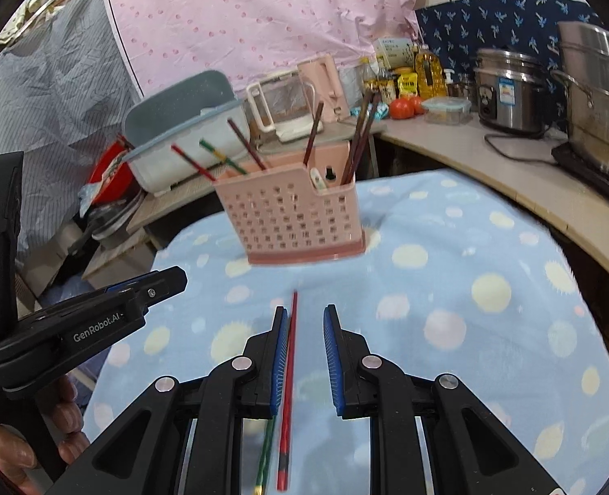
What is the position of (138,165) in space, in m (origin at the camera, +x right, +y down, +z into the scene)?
(-0.483, -0.241, 0.596)

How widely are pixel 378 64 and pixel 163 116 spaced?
90.5 cm

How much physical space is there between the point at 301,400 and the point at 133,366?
0.259 metres

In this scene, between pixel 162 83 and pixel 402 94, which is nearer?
pixel 162 83

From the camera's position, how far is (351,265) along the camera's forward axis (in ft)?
1.110

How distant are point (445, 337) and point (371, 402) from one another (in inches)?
7.91

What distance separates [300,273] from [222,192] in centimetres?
15.4

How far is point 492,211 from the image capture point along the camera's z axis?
0.343m

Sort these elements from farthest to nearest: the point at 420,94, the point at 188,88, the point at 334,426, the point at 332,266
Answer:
the point at 420,94 → the point at 188,88 → the point at 332,266 → the point at 334,426

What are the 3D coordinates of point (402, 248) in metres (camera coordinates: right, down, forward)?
(0.137, 0.000, 0.334)

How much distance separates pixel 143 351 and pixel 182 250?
24.8cm

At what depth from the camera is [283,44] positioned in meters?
0.740

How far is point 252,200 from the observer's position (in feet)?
1.048

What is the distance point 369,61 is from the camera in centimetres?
87.5

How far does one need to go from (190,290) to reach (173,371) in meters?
0.148

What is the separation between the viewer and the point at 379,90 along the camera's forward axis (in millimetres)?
881

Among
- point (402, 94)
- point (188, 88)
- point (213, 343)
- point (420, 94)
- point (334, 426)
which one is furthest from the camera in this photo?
point (402, 94)

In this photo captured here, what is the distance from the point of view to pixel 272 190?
0.993 feet

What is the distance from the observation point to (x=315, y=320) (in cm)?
28.2

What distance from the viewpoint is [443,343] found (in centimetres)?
21.2

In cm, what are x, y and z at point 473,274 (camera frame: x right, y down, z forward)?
(20.8, 3.2, 26.0)

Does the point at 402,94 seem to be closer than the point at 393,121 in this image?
No

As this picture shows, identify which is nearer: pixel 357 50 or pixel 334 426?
pixel 334 426
